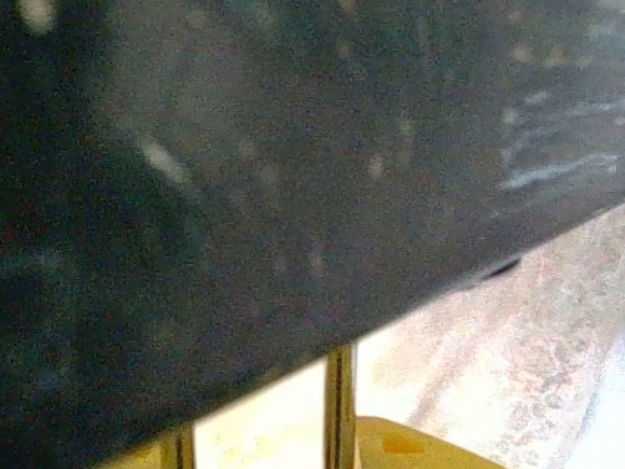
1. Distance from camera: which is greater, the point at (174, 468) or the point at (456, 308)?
The point at (456, 308)
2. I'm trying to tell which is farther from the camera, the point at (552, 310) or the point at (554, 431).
The point at (554, 431)
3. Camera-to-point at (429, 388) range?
Approx. 25.4 cm
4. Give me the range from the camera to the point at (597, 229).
Approx. 37.8 cm
